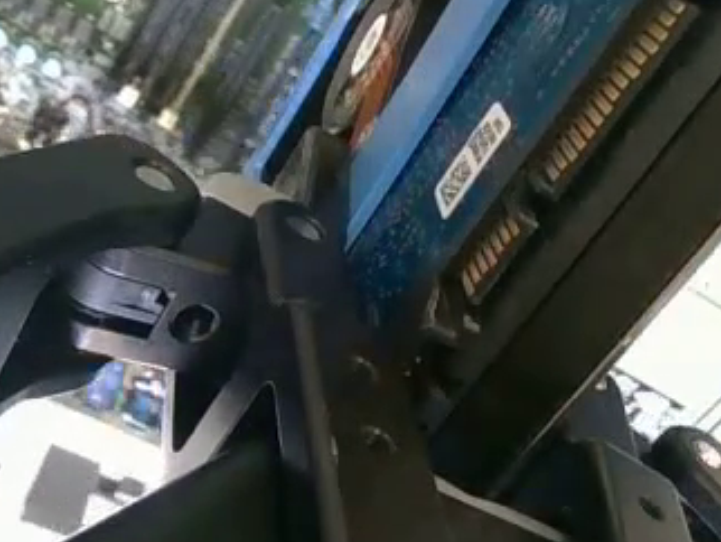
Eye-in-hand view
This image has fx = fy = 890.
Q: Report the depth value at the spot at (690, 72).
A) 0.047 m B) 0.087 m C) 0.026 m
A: B
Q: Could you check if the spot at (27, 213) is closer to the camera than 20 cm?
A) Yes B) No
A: A
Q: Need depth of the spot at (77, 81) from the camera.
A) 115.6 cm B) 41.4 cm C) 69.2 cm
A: B
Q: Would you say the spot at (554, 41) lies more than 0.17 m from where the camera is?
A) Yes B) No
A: B
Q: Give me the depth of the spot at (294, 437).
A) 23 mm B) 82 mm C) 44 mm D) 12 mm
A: B
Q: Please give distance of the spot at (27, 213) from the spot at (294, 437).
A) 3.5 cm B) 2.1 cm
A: A
